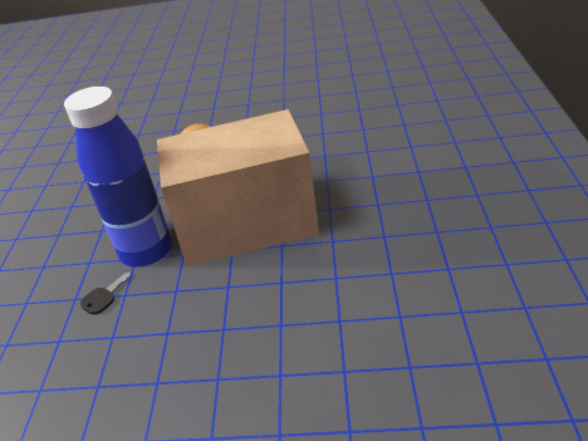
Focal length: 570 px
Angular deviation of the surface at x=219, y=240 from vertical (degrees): 0°
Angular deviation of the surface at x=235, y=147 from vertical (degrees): 90°
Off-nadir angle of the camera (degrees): 50°
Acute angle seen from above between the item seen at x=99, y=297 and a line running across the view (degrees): 53°
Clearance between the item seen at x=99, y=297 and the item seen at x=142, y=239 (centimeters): 0.7 centimetres
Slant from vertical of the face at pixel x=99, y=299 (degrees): 89°
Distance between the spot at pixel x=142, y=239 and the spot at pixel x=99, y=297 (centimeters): 5.0 centimetres
